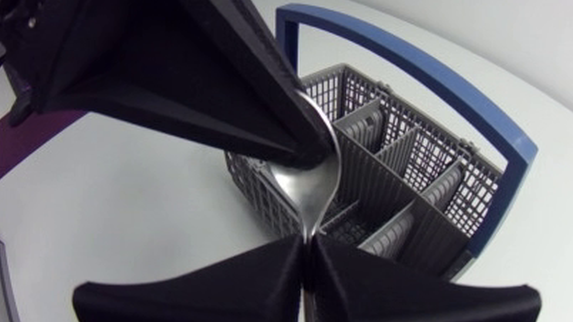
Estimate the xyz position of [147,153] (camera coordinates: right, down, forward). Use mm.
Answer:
(-198, -10, 433)

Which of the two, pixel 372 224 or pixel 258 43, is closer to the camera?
pixel 258 43

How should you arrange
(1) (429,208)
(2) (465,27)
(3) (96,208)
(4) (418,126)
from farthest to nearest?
1. (2) (465,27)
2. (3) (96,208)
3. (4) (418,126)
4. (1) (429,208)

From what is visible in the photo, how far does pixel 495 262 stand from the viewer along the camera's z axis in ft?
0.934

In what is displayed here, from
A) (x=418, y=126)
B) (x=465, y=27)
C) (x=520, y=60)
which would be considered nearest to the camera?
(x=418, y=126)

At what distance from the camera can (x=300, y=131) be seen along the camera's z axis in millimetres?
93

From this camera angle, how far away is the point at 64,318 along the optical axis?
0.904 ft

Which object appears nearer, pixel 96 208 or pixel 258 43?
pixel 258 43

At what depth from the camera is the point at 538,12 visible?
40.2cm

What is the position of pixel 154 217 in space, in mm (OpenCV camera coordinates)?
(-158, 67, 362)

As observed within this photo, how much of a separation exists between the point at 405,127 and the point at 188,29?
258 mm

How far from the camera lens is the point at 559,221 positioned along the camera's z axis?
0.299 meters

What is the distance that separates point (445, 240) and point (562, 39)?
1.628ft

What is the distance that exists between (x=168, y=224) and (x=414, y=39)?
1.829ft

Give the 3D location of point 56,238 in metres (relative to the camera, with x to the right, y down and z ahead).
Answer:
(-0.311, 0.104, 0.346)

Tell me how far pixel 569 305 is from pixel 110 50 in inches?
17.18

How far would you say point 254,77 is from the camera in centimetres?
8.1

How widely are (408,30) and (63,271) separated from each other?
0.737 meters

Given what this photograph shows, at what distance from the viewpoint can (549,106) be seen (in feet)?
1.441

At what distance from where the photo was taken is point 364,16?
2.173 ft

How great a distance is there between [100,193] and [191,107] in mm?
386

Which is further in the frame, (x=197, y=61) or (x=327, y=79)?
(x=327, y=79)

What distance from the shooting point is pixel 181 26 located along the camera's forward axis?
0.076 metres
